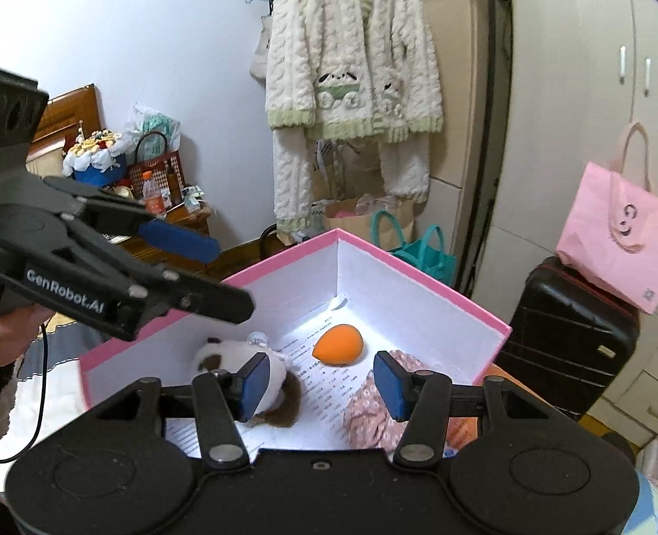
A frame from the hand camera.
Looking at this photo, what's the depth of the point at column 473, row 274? Approximately 41.3 inches.
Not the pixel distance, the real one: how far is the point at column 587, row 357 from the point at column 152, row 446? Approximately 33.0 inches.
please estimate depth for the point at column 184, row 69 Approximately 39.6 inches.
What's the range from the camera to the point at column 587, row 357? Approximately 22.0 inches.
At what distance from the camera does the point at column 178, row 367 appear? Approximately 10.4 inches.
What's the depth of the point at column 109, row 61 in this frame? Approximately 31.8 inches.
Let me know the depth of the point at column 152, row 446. Approximately 2.0 inches.
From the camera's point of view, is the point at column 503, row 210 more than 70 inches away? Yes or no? No.
